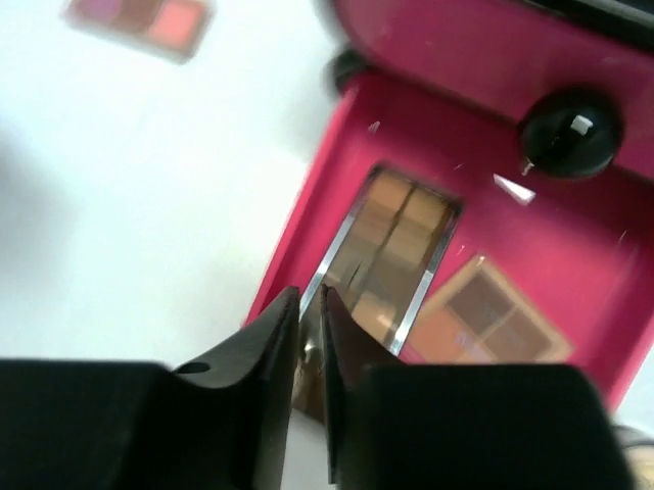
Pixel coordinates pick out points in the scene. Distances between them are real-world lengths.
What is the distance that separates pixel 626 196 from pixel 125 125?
0.33 m

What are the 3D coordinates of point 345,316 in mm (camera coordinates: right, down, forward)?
(5, 18, 112)

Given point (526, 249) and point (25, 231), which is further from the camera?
point (25, 231)

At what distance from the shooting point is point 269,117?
30.0cm

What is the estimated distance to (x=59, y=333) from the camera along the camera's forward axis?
28.3cm

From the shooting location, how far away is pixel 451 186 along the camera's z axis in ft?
0.70

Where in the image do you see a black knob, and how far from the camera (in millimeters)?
(571,131), 127 millimeters

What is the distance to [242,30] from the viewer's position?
31.0 centimetres

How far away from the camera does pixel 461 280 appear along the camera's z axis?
0.21 meters

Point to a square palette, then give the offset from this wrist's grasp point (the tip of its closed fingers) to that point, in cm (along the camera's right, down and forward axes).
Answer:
(485, 317), offset (9.0, 1.9, 6.0)

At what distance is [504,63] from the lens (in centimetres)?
13.8

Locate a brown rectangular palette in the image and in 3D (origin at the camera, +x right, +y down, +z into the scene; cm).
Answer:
(393, 245), at (3.4, -0.3, 20.6)

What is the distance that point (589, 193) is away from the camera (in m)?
0.20

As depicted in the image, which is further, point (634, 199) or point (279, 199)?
point (279, 199)

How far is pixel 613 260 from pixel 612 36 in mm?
132

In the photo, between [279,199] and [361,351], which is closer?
[361,351]

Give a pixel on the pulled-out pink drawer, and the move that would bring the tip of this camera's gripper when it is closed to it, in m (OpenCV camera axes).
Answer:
(308, 204), offset (-0.003, -0.040, 0.050)

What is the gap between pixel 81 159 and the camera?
30.1 centimetres

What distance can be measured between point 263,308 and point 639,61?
17.5cm

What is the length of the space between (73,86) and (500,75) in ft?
1.04

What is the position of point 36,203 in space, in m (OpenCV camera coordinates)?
(-0.219, -0.036, 0.297)
